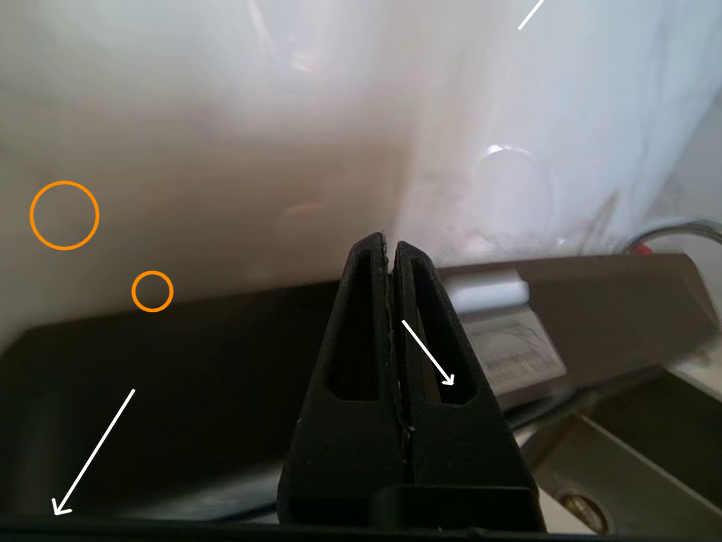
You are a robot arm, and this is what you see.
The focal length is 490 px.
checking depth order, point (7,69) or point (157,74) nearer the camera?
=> point (7,69)
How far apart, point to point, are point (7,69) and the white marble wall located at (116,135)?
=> 42 mm
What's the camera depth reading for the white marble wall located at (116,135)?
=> 190 mm
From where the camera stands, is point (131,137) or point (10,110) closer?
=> point (10,110)
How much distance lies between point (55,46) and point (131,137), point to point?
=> 42 mm
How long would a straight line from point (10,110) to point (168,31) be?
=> 63 mm
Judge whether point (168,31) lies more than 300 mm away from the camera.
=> no
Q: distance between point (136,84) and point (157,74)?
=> 9 mm
